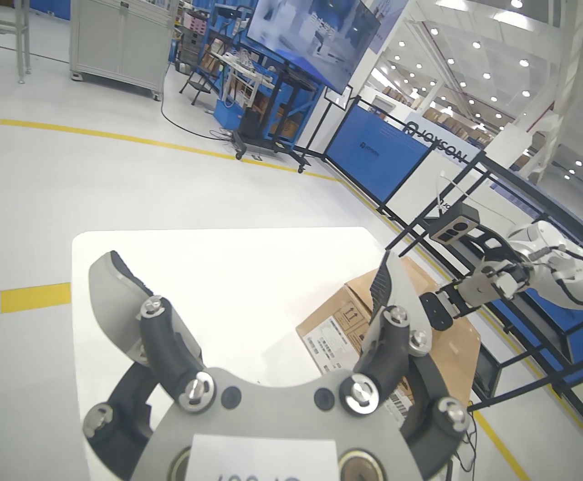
**Question:** From the camera, how far is the point at (168,135) in m? Just the number.
**Answer:** 2.21

**Question:** With the point at (444,314) as zero, what's the depth of the point at (199,87) in m? Just the number.
**Answer:** 2.92

**Question:** camera to the point at (285,52) distance pls
(Unit: m) Just the number.
**Answer:** 2.04

**Question:** Can you tell me whether the point at (493,254) or the point at (99,121) is closer to the camera?
**Answer:** point at (493,254)

**Question:** What depth does the camera see the point at (418,352) at in m? Just the number.
**Answer:** 0.08

**Question:** How distant is the point at (285,52) from the point at (99,121) in m? Just the number.
**Answer:** 1.86

**Question:** What is the distance between the point at (444,314) and the point at (418,352), measured point to point in m? Just the number.
**Answer:** 0.33

